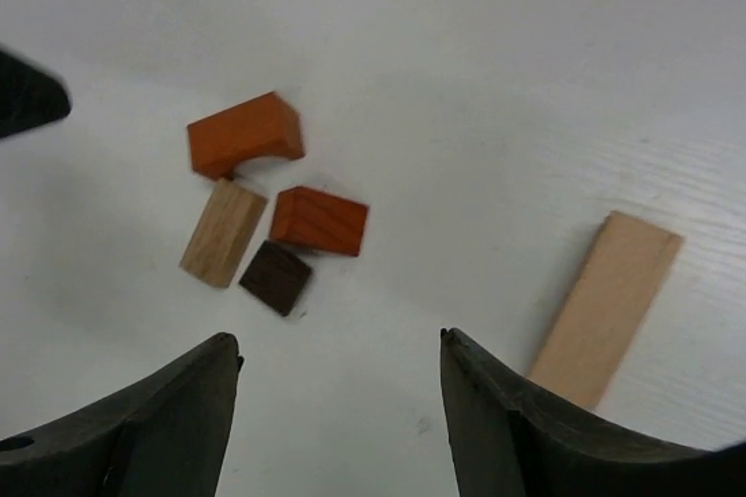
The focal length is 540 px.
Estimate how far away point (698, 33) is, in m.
0.245
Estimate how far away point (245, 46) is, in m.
0.337
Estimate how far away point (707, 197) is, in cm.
23.6
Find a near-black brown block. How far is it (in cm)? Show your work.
Location: (277, 274)
Endpoints: (261, 300), (292, 254)
Span in pixels = √((292 − 261)² + (300 − 254)²) = 55 px
Physical span ≈ 3.0 cm
Distance from the camera = focal length × physical span / span in pixels = 540 × 3.0 / 55 = 29.5 cm
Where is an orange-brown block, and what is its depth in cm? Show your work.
Location: (262, 126)
Endpoints: (190, 149), (299, 121)
Span in pixels = √((299 − 190)² + (149 − 121)²) = 113 px
Physical span ≈ 6.4 cm
Distance from the camera = focal length × physical span / span in pixels = 540 × 6.4 / 113 = 30.6 cm
